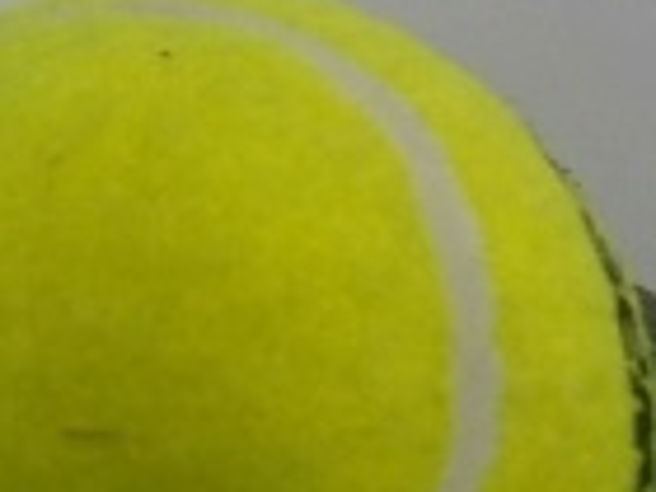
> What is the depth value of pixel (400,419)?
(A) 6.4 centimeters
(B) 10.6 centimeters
A
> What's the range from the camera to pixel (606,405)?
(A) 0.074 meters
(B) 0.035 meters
A
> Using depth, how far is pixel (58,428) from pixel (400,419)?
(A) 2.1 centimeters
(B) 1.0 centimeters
A
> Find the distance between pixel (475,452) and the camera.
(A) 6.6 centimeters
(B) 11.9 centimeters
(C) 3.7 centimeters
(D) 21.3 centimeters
A
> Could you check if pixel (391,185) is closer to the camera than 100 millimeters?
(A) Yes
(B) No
A
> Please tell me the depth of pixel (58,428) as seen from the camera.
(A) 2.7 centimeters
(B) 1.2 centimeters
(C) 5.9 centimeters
C
